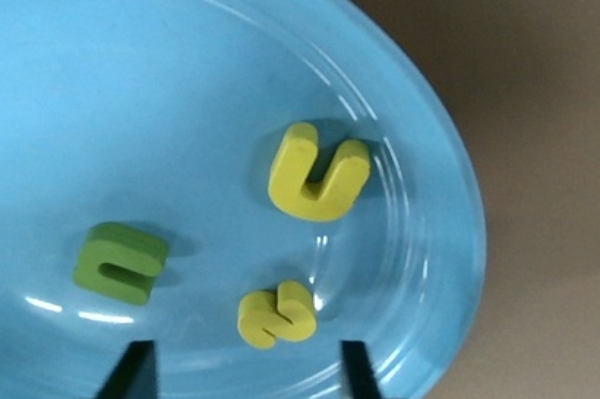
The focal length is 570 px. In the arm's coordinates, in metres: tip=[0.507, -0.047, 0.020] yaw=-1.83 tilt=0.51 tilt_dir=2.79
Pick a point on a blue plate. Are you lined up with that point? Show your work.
Blue plate: at (49, 60)
Where the gripper would land: (251, 331)
Error right in the picture ≈ -0.046 m
Error up in the picture ≈ 0.086 m
Picture right, in the arm's axes = (cos(yaw), sin(yaw)) = (cos(-1.83), sin(-1.83)) = (-0.256, -0.967)
Picture up, in the arm's axes = (-sin(yaw), cos(yaw)) = (0.967, -0.256)
Move = error right × picture right + error up × picture up = -0.046 × (-0.256, -0.967) + 0.086 × (0.967, -0.256) = (0.095, 0.022) m
Target = tip + move = (0.507, -0.047) + (0.095, 0.022) = (0.602, -0.025) m
Distance to move = √(0.095² + 0.022²) = 0.098 m
Lined up (within 0.02 m)? 0.098 ≥ 0.02, so no
